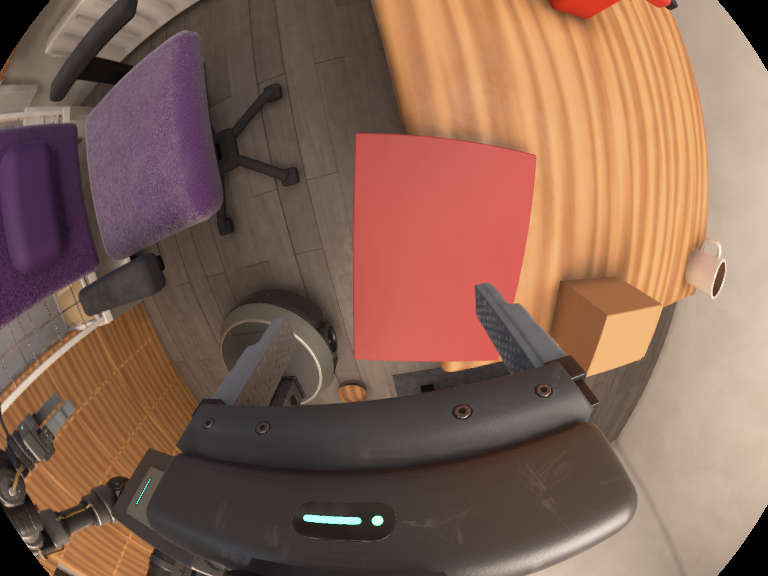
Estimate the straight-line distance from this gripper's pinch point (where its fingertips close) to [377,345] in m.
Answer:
0.222

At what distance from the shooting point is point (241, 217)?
102.1 cm

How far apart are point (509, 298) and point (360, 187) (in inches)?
9.48

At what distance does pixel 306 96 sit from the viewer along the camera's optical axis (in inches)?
32.65

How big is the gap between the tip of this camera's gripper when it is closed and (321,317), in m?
0.986

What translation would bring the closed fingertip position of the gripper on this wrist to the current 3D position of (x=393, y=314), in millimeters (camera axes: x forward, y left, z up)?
(193, -14, -18)

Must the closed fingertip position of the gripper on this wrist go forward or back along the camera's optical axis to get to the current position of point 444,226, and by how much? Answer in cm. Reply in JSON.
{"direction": "forward", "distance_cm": 14.8}

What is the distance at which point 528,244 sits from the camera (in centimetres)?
33.5

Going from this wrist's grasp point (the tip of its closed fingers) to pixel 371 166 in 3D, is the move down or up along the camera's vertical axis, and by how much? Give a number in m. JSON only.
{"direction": "up", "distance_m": 0.152}

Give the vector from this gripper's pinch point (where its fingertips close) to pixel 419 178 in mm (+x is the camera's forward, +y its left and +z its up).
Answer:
(127, -42, 139)

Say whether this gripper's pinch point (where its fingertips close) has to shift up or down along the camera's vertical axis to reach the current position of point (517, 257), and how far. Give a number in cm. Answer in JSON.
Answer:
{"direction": "up", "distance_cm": 5.6}

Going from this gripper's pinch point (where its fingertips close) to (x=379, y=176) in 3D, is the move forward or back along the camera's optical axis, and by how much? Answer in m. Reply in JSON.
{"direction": "forward", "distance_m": 0.127}

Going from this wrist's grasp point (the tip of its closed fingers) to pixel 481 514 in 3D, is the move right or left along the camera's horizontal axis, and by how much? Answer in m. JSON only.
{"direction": "right", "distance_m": 0.018}

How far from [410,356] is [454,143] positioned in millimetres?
286

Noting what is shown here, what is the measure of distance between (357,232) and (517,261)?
207 millimetres

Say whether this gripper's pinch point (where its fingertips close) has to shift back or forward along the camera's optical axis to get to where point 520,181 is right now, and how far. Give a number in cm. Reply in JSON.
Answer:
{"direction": "forward", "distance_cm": 12.3}

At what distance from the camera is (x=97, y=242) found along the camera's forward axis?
2.715ft

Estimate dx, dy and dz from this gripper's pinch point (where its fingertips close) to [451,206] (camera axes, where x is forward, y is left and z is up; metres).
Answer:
(0.139, -0.080, 0.111)

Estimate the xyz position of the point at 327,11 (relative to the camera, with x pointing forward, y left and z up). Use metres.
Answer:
(0.660, 0.237, 1.159)

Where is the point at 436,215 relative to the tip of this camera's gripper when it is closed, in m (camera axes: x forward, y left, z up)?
(0.143, -0.062, 0.100)
